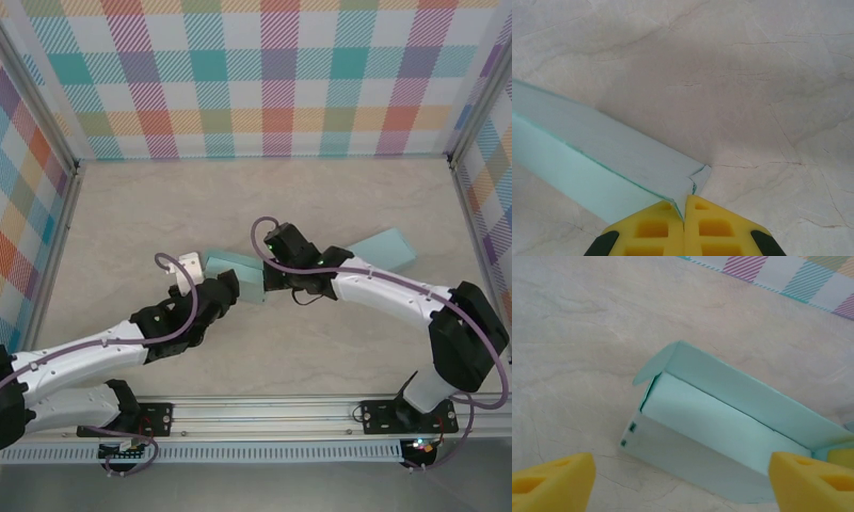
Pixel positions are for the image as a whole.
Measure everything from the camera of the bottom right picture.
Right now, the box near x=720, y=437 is 0.07 meters from the gripper tips.
